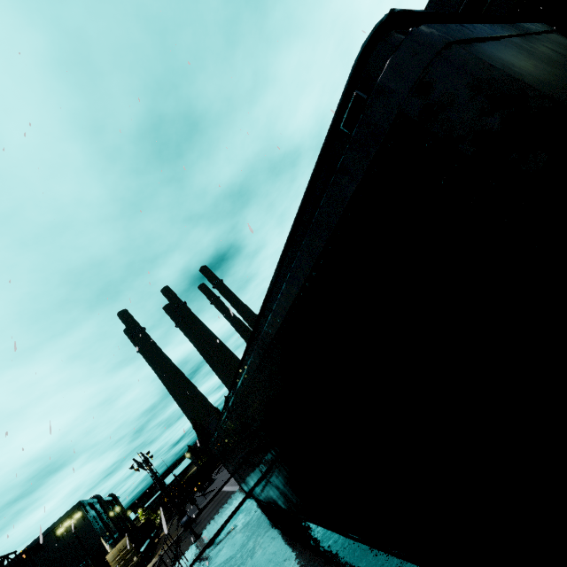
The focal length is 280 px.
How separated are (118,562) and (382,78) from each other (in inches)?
1979

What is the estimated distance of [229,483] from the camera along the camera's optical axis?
33.4 meters

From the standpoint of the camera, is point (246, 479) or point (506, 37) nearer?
point (506, 37)

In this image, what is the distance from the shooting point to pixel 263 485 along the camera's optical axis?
7699mm

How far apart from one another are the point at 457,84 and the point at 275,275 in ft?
4.67

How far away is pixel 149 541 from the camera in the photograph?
41.5m

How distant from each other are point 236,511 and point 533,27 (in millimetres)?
22579

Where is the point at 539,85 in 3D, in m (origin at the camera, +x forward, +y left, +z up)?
(0.91, -0.82, 0.63)

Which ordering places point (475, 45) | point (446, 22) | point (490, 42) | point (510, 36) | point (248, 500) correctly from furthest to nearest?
point (248, 500) → point (510, 36) → point (446, 22) → point (490, 42) → point (475, 45)

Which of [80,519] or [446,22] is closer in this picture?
[446,22]

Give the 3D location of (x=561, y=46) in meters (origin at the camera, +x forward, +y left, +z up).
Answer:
(1.73, -1.70, 1.45)

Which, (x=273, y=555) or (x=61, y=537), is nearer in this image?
(x=273, y=555)

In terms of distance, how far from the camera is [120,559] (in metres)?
33.3

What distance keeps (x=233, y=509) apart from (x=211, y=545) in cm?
194

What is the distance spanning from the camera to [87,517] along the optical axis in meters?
53.9

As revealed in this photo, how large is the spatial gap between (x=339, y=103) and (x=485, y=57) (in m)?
0.48

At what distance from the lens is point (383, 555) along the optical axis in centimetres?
533

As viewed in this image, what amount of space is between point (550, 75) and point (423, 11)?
53 cm

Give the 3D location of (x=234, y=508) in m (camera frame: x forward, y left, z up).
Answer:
(17.52, 3.04, -13.93)

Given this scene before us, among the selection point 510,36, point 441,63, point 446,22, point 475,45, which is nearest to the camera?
point 441,63

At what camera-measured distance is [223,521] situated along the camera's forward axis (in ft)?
56.5

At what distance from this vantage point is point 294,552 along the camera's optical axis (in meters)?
8.20

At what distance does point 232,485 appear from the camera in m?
28.9
